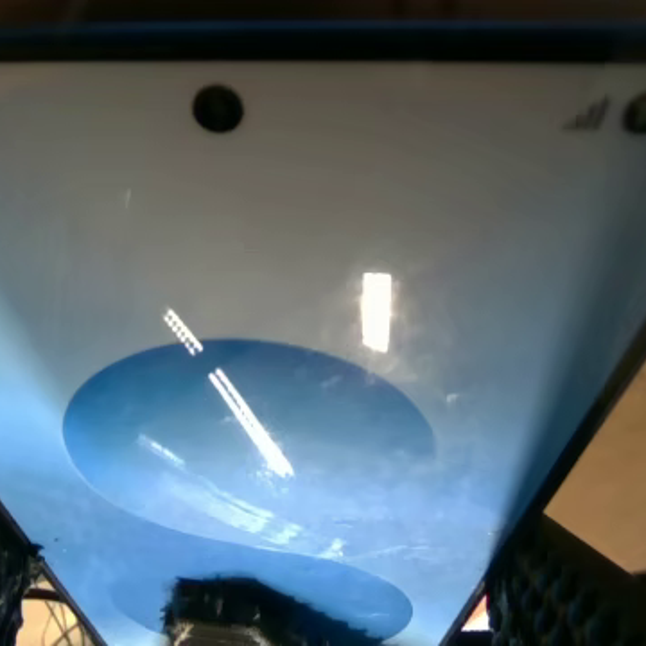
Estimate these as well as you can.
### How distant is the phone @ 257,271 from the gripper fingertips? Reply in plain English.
The Euclidean distance from the gripper fingertips to the phone @ 257,271 is 5.3cm.

